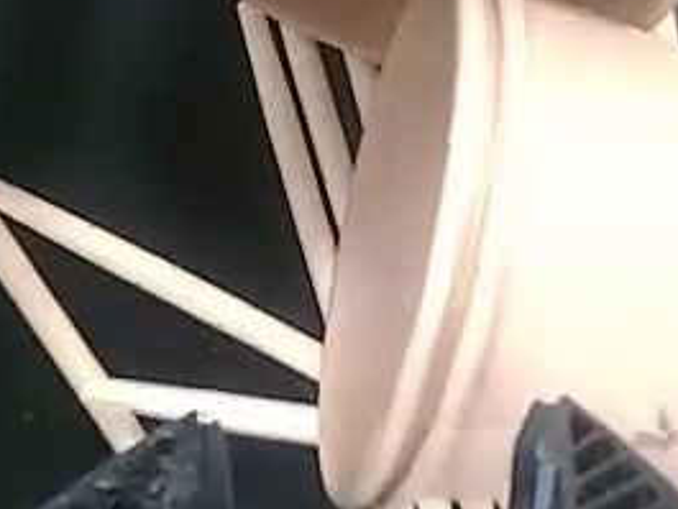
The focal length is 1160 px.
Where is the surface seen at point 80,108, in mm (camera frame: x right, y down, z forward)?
(-44, -25, 196)

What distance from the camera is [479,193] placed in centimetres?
13.4

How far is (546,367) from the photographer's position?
13.8 cm

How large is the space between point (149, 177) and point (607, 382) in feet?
0.296

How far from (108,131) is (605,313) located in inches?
3.76

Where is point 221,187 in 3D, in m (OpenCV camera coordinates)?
(-0.020, -0.011, 0.197)

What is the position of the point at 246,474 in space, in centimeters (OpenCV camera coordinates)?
(-1.6, 3.7, 19.6)

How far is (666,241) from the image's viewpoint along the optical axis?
0.139 meters

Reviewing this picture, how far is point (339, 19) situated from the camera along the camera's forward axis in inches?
7.31

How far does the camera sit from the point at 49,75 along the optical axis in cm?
19.6

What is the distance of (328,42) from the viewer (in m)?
0.189

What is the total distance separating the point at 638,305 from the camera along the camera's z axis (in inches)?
5.46

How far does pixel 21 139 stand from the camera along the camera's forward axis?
0.642 ft

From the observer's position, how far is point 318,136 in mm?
199

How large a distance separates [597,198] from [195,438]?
54 mm

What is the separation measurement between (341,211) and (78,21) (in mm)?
55

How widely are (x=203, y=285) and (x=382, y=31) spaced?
51mm

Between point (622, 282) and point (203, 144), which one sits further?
point (203, 144)

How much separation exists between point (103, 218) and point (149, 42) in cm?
3.1

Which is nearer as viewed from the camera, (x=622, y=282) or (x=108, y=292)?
(x=622, y=282)
